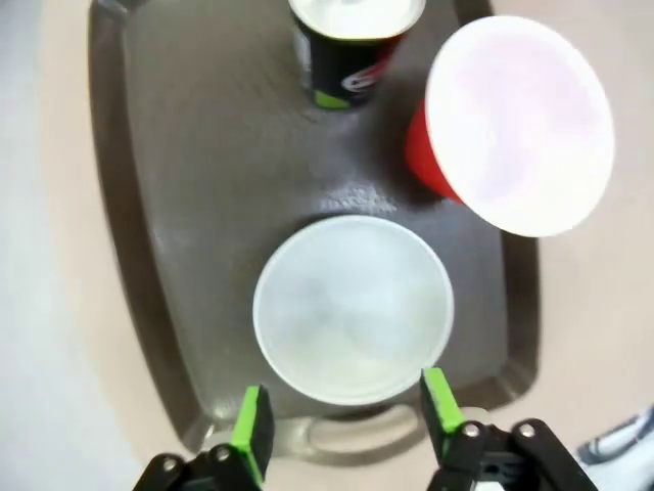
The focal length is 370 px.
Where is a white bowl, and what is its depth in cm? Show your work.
Location: (353, 312)
Edge pixels: (253, 310), (453, 310)
Apparent span = 453 - 253 = 200 px
Actual span ≈ 14.1 cm
Depth = focal length × actual span / apparent span = 370 × 14.1 / 200 = 26.1 cm
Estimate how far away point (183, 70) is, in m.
0.217
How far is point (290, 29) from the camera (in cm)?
22.0
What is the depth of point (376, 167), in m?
0.243
